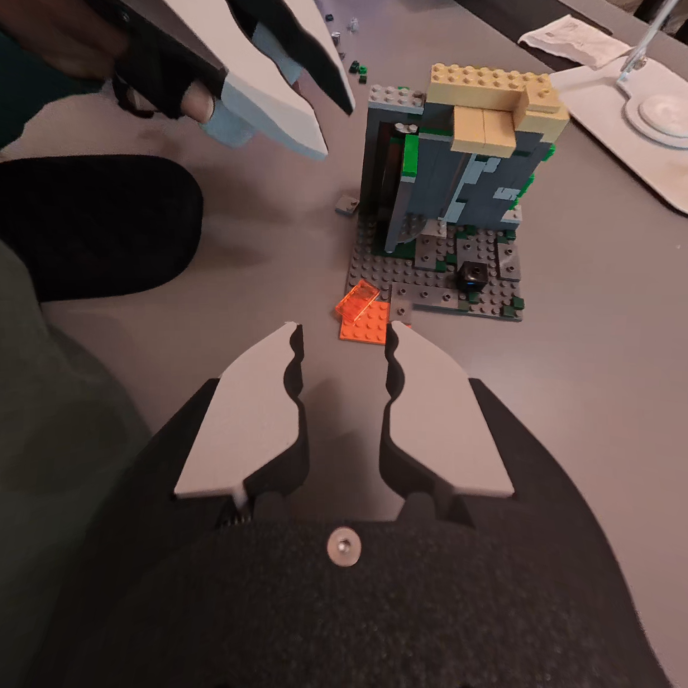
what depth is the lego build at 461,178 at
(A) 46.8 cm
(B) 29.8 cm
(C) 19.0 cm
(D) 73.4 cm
C
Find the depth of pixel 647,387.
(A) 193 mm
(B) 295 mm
A
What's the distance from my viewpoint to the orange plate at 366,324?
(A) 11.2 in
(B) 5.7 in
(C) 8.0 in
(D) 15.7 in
C
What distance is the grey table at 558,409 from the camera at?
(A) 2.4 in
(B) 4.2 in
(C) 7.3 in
C
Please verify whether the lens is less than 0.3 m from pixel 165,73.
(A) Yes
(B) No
A
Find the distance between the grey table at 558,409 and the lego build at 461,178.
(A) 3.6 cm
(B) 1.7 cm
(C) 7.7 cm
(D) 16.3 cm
D
